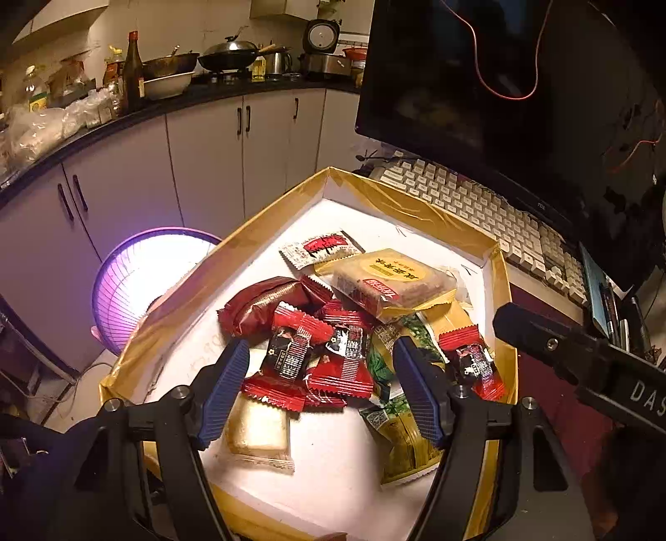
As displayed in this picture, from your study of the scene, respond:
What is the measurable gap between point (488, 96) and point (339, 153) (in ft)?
4.764

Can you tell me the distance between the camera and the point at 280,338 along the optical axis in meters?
0.138

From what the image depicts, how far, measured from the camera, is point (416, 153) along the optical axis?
38.3 centimetres

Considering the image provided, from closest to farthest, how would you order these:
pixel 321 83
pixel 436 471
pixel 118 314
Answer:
1. pixel 436 471
2. pixel 118 314
3. pixel 321 83

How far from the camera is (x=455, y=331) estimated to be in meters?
0.161

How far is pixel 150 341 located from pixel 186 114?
0.902 m

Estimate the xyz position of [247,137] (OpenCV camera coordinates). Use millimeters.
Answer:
(-338, -620, 1025)

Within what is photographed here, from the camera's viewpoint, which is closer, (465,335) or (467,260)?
(465,335)

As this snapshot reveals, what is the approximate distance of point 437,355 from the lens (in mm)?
142

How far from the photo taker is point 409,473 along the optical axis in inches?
4.27

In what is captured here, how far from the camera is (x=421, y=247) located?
10.99 inches

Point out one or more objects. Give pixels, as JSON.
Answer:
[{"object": "clear-wrapped cake", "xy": [391, 283]}]

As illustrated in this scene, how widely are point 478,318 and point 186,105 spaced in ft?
3.257

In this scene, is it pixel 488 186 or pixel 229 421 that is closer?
pixel 229 421

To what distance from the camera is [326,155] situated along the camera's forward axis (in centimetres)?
164.2

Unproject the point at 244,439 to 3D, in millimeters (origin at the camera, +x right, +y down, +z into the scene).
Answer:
(-41, 90, 114)

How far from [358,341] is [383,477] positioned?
3.50 inches

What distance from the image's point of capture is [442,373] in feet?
0.268
